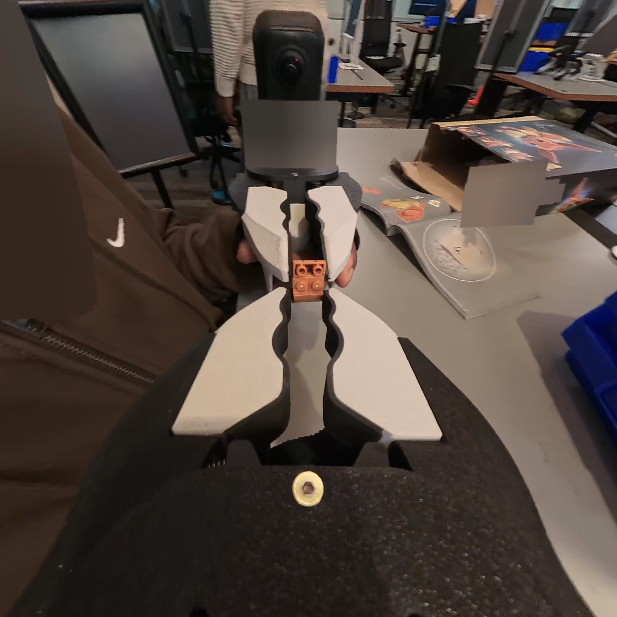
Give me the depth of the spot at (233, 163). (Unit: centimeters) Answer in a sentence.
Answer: From the viewpoint of this photo, the spot at (233, 163) is 239.7 centimeters away.
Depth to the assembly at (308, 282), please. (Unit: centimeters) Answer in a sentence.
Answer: The range from the camera to the assembly at (308, 282) is 13.0 centimeters.
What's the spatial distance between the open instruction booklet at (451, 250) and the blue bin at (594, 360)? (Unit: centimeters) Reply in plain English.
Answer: Straight-line distance, the open instruction booklet at (451, 250) to the blue bin at (594, 360): 19.3 centimeters.
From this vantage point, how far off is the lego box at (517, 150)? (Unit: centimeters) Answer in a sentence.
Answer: Relative to the camera, the lego box at (517, 150) sits at a depth of 45.1 centimeters.
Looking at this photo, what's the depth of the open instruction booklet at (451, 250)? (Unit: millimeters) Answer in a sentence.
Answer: The open instruction booklet at (451, 250) is at a depth of 365 millimeters.
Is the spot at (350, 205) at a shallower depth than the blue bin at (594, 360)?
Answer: Yes
